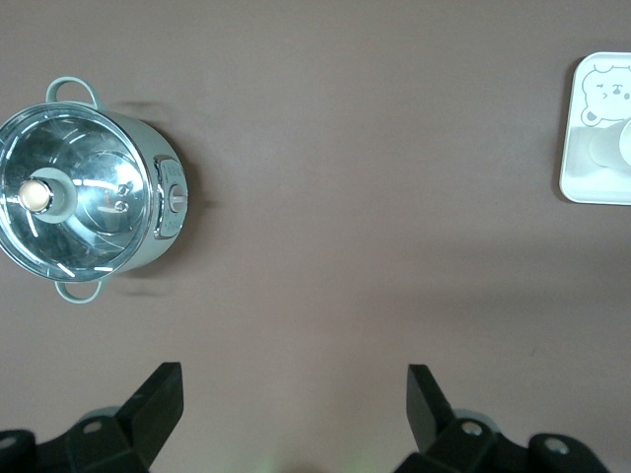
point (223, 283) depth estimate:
652 millimeters
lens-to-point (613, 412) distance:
635 millimeters
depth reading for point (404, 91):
592 millimeters
